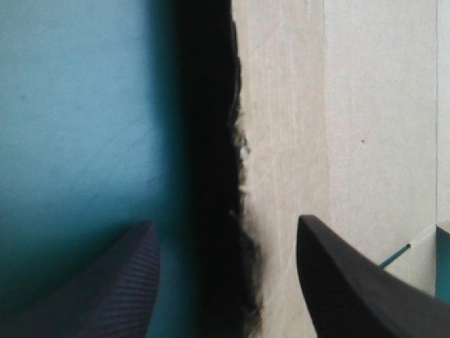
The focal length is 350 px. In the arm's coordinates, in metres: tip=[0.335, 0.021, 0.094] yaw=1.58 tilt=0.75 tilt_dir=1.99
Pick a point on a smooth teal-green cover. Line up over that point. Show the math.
Smooth teal-green cover: at (93, 161)
Where the gripper would land: (185, 227)
Error right in the picture ≈ -0.035 m
Error up in the picture ≈ 0.030 m
Picture right, in the arm's axes = (cos(yaw), sin(yaw)) = (cos(1.58), sin(1.58)) = (-0.009, 1.000)
Picture up, in the arm's axes = (-sin(yaw), cos(yaw)) = (-1.000, -0.009)
Move = error right × picture right + error up × picture up = -0.035 × (-0.009, 1.000) + 0.030 × (-1.000, -0.009) = (-0.030, -0.035) m
Goal = tip + move = (0.335, 0.021) + (-0.030, -0.035) = (0.305, -0.014) m
Length of the move = √((-0.030)² + (-0.035)²) = 0.046 m
Lined up before the move (within 0.02 m)? 0.046 ≥ 0.02, so no
